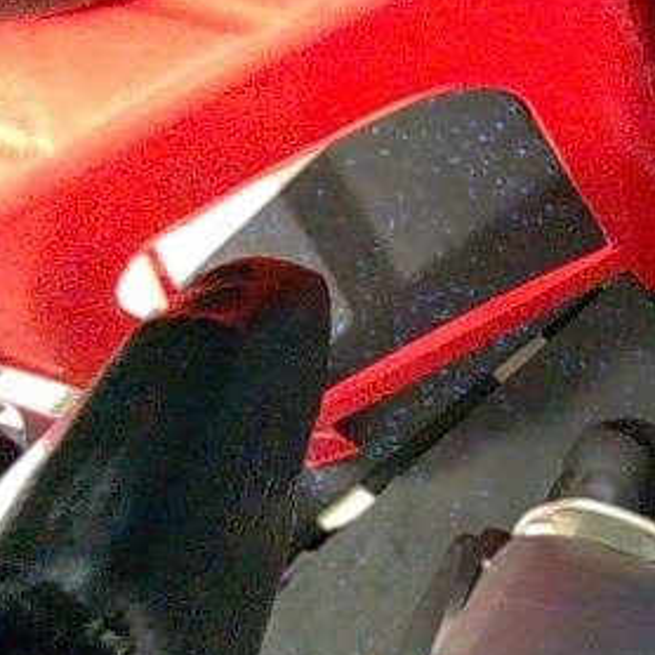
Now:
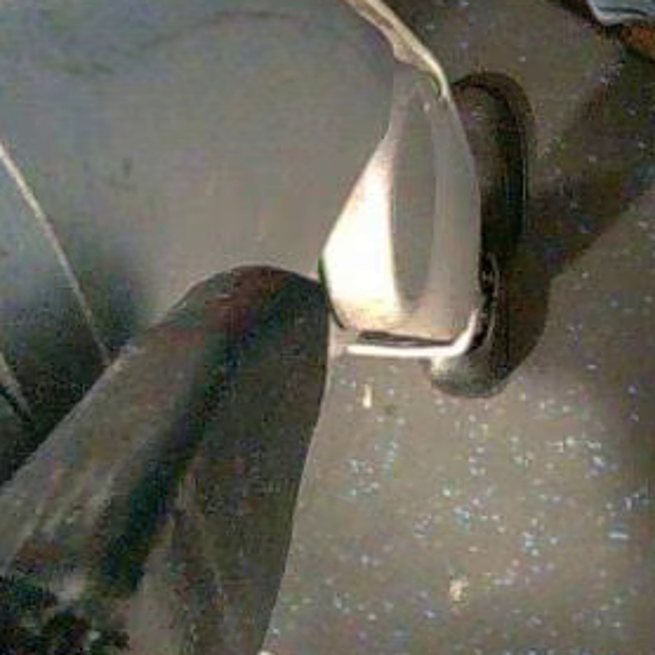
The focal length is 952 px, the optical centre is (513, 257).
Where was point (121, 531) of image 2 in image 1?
on the gripper
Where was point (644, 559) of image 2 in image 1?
out of view
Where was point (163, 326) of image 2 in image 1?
on the gripper
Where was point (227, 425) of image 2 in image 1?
on the gripper
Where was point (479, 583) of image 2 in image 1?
out of view
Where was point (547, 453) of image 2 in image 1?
out of view
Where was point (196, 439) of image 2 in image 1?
on the gripper
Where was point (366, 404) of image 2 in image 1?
out of view
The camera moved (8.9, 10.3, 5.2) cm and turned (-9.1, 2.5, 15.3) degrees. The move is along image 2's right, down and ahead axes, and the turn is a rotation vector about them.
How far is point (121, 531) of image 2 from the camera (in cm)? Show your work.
Same point in image 1: it moves with the camera, so can't triangulate
Estimated depth ≈ 5.8 cm
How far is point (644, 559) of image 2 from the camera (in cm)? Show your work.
Same point in image 1: out of view, so can't triangulate
Estimated depth ≈ 61.7 cm
